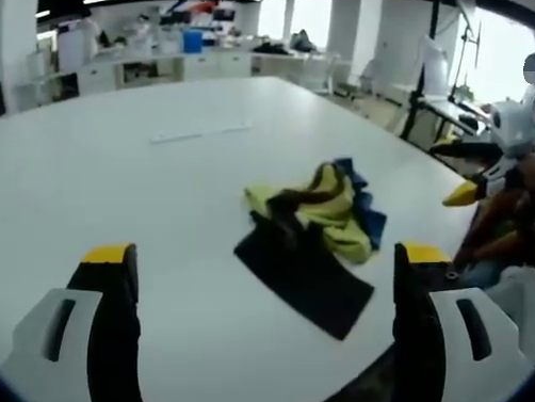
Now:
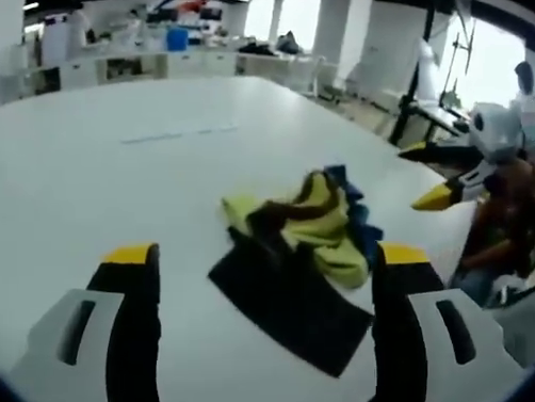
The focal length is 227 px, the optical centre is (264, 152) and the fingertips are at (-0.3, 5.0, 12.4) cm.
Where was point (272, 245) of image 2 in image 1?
[288, 224]
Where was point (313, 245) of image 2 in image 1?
[323, 225]
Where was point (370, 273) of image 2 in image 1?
[374, 254]
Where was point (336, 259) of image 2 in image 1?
[342, 237]
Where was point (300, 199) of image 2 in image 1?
[312, 187]
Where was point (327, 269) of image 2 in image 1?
[335, 246]
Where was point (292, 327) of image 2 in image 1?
[304, 295]
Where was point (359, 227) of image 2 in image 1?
[364, 211]
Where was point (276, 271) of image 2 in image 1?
[293, 248]
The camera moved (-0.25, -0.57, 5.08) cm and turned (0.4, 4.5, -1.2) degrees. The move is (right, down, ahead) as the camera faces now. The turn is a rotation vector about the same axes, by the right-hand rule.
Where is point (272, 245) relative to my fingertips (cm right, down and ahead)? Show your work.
In image 1: (288, 224)
Lens distortion: too large to triangulate
Depth by eye ≈ 23.6 cm
Right of the camera ≈ 0.9 cm
Down from the camera ≈ 10.2 cm
Offset = (right, down, depth) - fingertips = (0.9, 10.2, 23.6) - (-0.3, 5.0, 12.4) = (1.2, 5.2, 11.2) cm
Would the fingertips close on that exact spot? no
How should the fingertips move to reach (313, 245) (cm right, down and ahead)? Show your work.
In image 1: (323, 225)
Lens distortion: too large to triangulate
Depth by eye ≈ 25.3 cm
Right of the camera ≈ 6.0 cm
Down from the camera ≈ 11.3 cm
Offset = (right, down, depth) - fingertips = (6.0, 11.3, 25.3) - (-0.3, 5.0, 12.4) = (6.3, 6.3, 12.9) cm
Would the fingertips close on that exact spot? no
